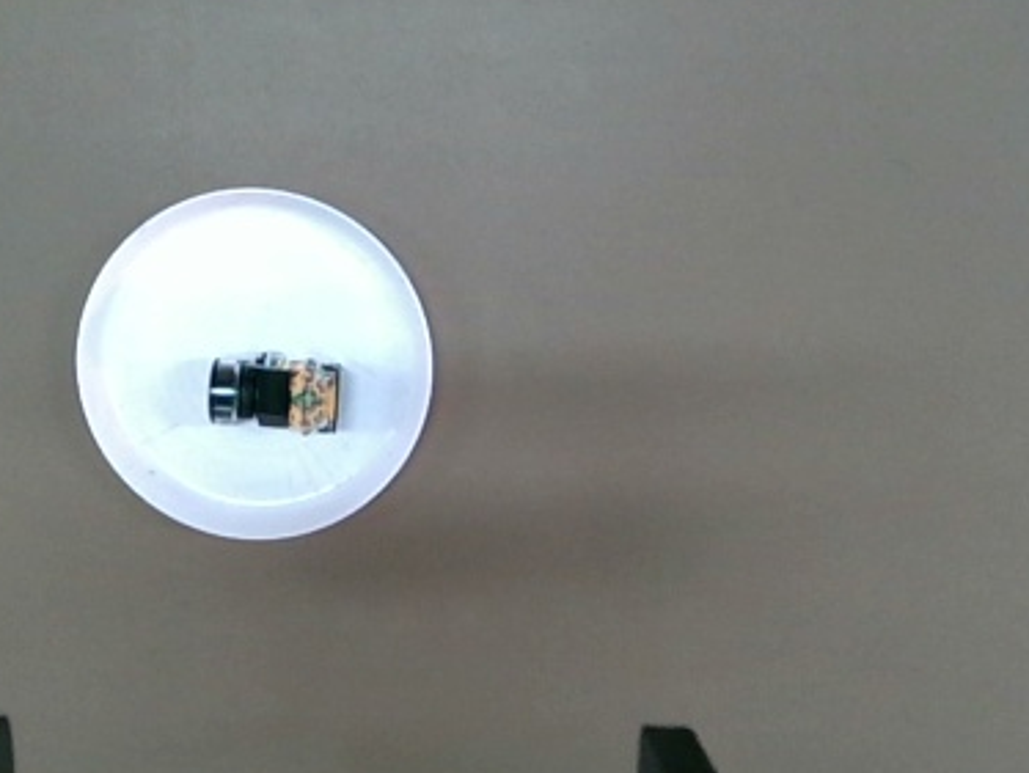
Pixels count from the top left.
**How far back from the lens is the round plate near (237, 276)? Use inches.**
22 in

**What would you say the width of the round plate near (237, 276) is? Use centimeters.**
18 cm

